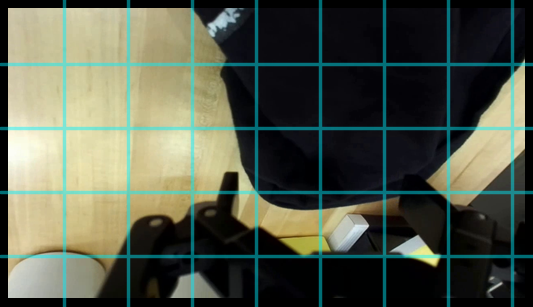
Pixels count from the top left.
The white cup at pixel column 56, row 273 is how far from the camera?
26.0 centimeters
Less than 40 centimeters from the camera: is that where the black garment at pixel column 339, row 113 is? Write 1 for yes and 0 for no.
1
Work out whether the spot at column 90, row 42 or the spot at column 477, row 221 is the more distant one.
the spot at column 90, row 42
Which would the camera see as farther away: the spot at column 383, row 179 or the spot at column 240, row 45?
the spot at column 383, row 179
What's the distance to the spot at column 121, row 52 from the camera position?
18.6 centimeters
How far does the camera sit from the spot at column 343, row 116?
18.8 centimeters
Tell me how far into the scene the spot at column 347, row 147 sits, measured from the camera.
19.6 centimeters
